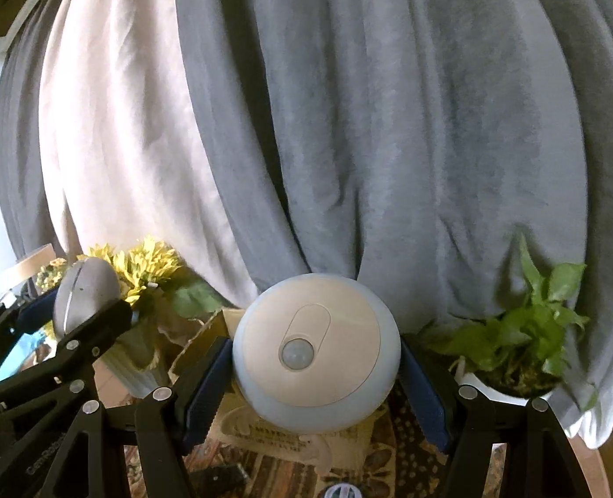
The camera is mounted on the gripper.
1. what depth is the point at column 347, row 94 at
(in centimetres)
Around 30.0 centimetres
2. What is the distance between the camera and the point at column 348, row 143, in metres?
Around 0.324 metres
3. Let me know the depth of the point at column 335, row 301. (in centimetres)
Around 10.2 centimetres
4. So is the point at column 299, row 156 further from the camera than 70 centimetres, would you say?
No
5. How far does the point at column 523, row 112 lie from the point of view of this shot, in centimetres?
Around 18.5 centimetres
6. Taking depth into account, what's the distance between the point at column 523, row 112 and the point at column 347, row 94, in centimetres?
Around 21.1 centimetres
